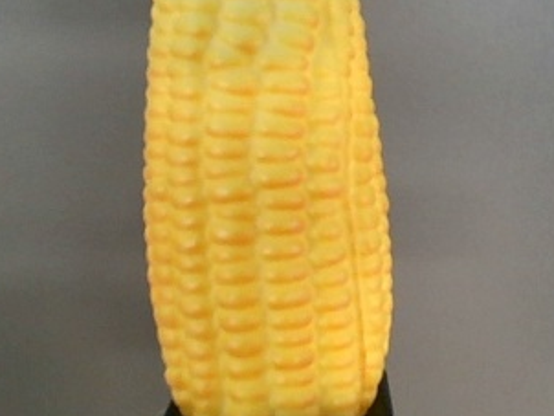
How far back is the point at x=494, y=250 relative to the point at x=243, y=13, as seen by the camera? About 0.155 metres
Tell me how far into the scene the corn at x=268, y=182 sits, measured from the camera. About 0.113 metres
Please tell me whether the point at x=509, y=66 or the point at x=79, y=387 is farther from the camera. The point at x=79, y=387
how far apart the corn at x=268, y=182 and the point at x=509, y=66 About 0.156 metres
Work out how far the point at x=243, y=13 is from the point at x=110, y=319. About 0.210 metres
